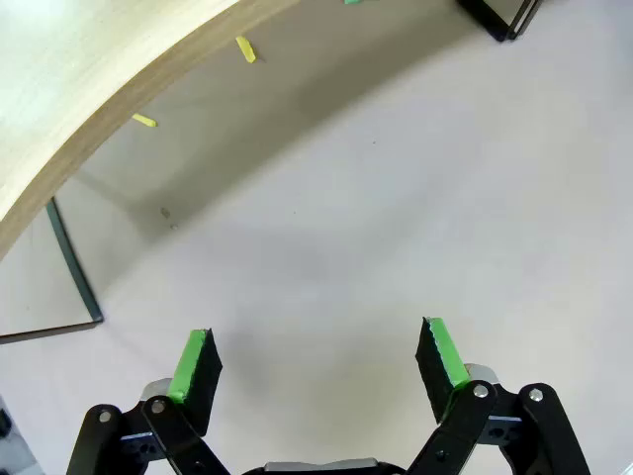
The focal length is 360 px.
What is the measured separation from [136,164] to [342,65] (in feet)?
0.581

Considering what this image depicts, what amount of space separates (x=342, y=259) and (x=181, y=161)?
14.0cm

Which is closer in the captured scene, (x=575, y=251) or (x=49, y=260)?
(x=575, y=251)

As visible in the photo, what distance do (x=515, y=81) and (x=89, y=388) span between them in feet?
1.423

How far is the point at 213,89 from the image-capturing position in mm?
254

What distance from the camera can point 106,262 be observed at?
10.05 inches

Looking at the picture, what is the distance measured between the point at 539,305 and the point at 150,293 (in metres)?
0.284

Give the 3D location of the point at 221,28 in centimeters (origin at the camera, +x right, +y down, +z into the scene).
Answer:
(-2.8, -6.3, 8.9)

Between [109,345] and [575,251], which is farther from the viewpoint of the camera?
[109,345]

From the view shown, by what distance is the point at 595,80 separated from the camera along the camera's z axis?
0.219 metres

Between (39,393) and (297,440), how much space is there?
0.875ft

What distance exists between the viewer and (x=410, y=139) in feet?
0.770

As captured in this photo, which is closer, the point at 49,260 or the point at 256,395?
the point at 256,395

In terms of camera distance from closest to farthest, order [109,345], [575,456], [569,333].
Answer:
[575,456]
[569,333]
[109,345]

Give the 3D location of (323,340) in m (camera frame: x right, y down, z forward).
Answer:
(0.005, 0.065, 0.233)

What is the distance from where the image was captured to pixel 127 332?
0.249 metres

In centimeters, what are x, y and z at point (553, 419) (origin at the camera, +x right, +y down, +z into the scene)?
(6.5, 4.8, 7.5)

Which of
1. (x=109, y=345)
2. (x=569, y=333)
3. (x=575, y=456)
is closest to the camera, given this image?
(x=575, y=456)

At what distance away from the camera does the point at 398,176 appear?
0.768ft

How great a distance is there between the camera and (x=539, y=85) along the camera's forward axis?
22.6cm

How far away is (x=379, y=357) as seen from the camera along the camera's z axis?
0.747 ft

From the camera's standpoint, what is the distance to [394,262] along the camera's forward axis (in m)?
0.231

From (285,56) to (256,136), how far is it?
6.9 centimetres
